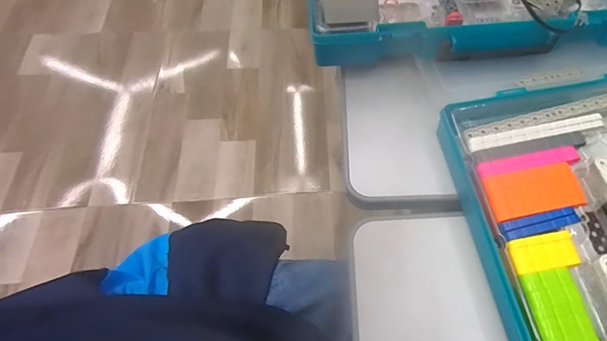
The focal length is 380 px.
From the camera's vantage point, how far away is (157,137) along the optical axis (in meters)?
1.117

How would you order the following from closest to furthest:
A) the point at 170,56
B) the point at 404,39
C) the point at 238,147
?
the point at 404,39 → the point at 238,147 → the point at 170,56

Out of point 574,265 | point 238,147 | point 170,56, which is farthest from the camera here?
point 170,56

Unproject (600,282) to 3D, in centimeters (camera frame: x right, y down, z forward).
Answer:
(20.9, 7.9, 24.8)

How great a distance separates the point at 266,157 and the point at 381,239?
762 mm

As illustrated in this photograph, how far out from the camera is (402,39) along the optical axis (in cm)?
34.5

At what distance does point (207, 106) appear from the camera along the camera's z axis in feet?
3.760

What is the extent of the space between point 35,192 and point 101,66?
1.370ft

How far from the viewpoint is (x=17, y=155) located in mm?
1097

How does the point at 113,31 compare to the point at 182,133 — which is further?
the point at 113,31

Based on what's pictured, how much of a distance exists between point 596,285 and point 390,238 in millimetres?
153

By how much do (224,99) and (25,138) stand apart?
50.6 centimetres

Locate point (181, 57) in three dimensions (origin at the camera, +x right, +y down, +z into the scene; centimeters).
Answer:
(-38.1, -36.3, 127.6)

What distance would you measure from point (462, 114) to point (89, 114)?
109.6 centimetres

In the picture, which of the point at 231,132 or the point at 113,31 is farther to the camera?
the point at 113,31

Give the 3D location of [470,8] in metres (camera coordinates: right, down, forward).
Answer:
(0.184, -0.180, 0.392)

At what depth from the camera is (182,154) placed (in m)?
1.074

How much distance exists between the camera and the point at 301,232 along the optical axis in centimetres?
97.8

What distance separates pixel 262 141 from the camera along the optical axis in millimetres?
1086

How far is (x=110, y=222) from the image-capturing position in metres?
1.005

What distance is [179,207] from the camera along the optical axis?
1021mm

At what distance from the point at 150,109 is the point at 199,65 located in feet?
0.648

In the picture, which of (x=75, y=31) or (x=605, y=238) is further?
(x=75, y=31)
